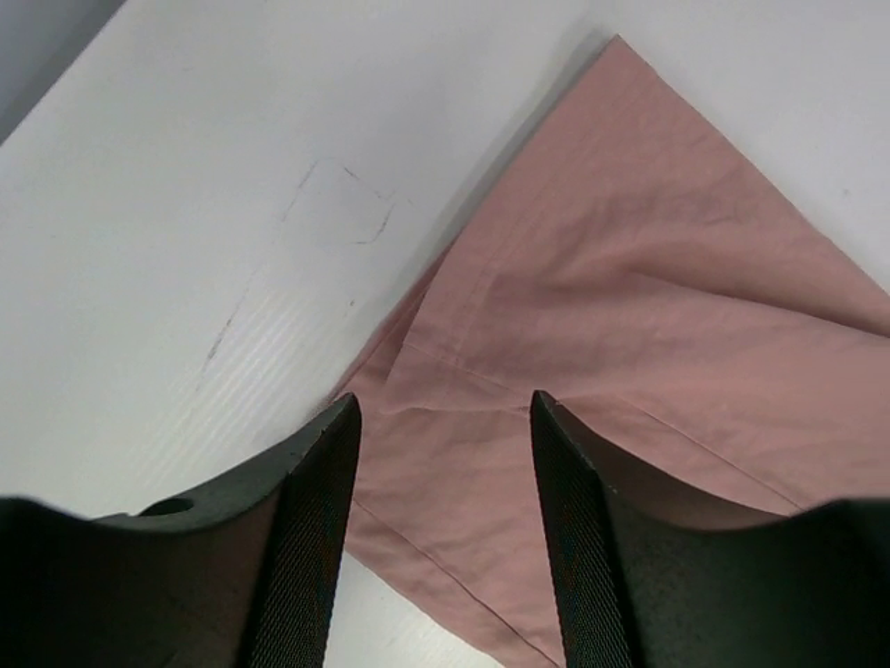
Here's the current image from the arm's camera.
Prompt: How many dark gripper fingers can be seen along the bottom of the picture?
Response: There are two dark gripper fingers.

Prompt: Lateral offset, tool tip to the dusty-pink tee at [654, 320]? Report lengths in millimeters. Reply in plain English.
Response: 108 millimetres right or so.

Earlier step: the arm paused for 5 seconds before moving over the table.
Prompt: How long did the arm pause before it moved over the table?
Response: 5 seconds

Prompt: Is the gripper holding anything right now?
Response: It doesn't appear to be holding anything, as its jaws are apart with a gap between them.

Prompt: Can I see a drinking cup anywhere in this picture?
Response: No, there is no drinking cup in view.

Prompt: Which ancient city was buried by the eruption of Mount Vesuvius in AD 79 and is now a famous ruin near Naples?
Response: Pompeii was buried by that eruption.

